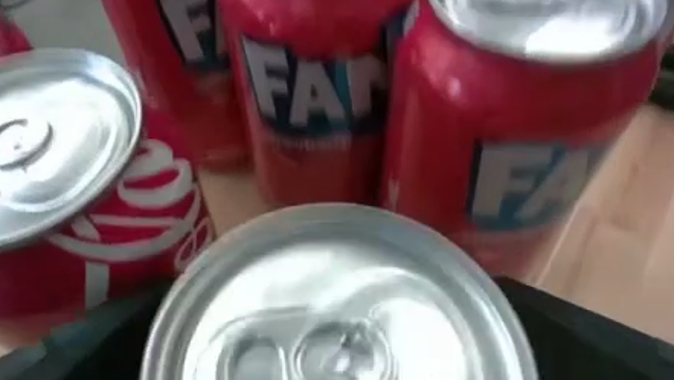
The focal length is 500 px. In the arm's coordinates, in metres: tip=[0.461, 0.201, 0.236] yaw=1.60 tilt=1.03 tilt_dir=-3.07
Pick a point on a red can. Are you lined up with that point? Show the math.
Red can: at (528, 66)
Spot straight below the gripper: (332, 297)
Offset right in the picture ≈ 0.045 m
Offset up in the picture ≈ 0.038 m
Picture right, in the arm's axes = (cos(yaw), sin(yaw)) = (cos(1.60), sin(1.60)) = (-0.029, 1.000)
Picture up, in the arm's axes = (-sin(yaw), cos(yaw)) = (-1.000, -0.029)
Move = offset right × picture right + offset up × picture up = 0.045 × (-0.029, 1.000) + 0.038 × (-1.000, -0.029) = (-0.039, 0.044) m
Goal = tip + move = (0.461, 0.201) + (-0.039, 0.044) = (0.422, 0.245) m
Distance to move = √((-0.039)² + 0.044²) = 0.059 m
Lined up (within 0.02 m)? 0.059 ≥ 0.02, so no
